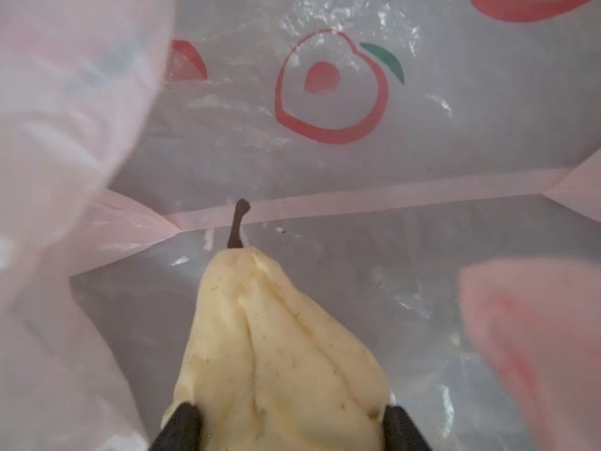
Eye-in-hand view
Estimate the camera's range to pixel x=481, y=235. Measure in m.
It's 0.163 metres away.
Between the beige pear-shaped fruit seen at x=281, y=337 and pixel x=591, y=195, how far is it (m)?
About 0.150 metres.
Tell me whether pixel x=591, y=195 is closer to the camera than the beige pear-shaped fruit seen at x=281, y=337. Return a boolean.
false
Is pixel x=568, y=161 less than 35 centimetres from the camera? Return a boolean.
true
